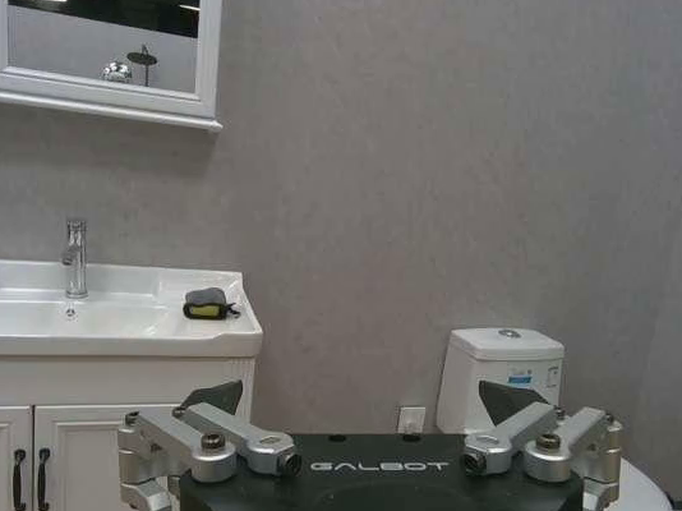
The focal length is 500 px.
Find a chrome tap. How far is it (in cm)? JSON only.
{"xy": [72, 258], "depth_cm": 110.6}
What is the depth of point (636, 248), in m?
1.770
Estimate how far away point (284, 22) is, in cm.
129.1
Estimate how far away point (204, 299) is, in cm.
114.0
